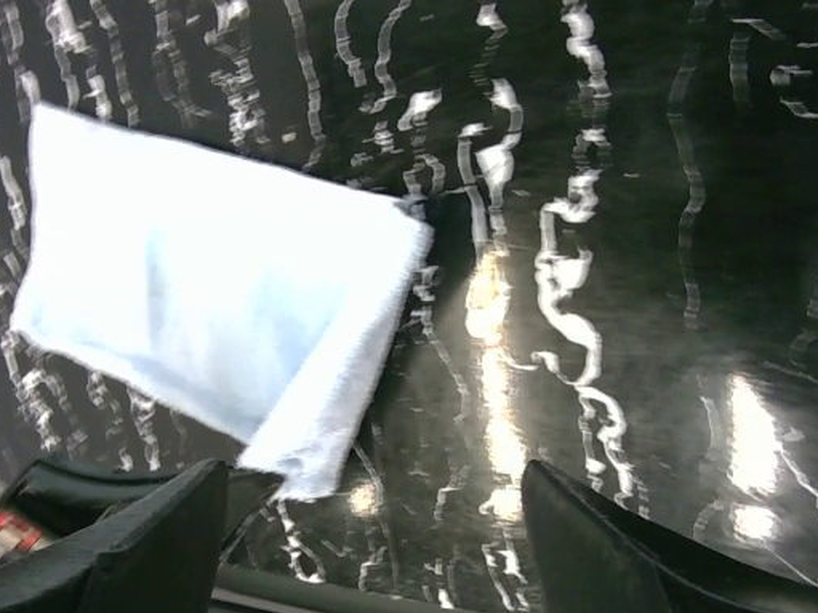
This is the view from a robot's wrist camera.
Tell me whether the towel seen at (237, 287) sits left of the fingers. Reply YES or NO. YES
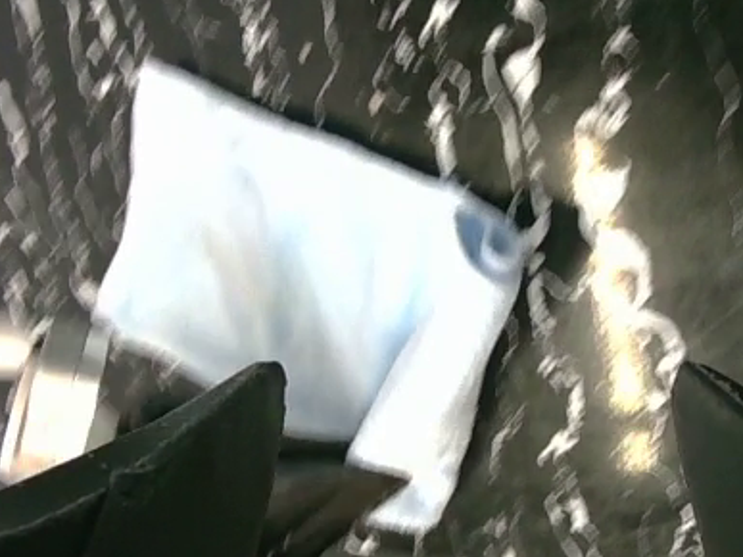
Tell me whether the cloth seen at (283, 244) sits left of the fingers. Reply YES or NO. YES
